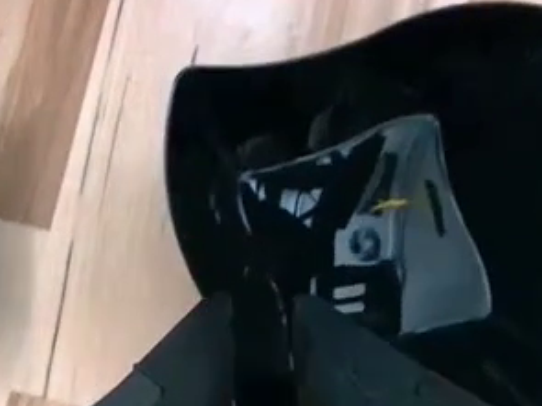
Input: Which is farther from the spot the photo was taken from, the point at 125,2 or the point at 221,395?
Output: point at 125,2
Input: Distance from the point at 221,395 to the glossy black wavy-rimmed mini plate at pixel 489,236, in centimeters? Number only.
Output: 8.4
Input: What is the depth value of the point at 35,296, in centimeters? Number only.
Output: 14.3
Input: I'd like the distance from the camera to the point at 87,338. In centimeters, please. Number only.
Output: 14.5
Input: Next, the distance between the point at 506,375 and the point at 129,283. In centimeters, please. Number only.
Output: 8.9
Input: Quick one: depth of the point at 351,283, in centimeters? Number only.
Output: 13.2
